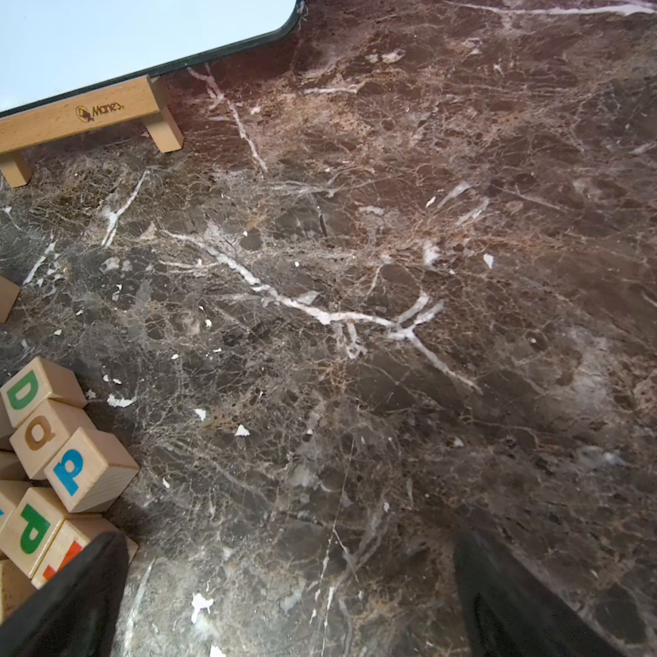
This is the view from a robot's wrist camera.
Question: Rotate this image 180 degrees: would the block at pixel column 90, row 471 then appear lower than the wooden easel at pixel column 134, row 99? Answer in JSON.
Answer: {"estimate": "no"}

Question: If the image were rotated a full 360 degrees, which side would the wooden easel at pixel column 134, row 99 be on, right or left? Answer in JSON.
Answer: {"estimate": "left"}

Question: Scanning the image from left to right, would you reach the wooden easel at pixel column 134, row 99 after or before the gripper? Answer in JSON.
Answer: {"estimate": "before"}

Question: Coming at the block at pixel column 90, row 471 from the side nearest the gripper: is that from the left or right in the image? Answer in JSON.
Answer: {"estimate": "right"}

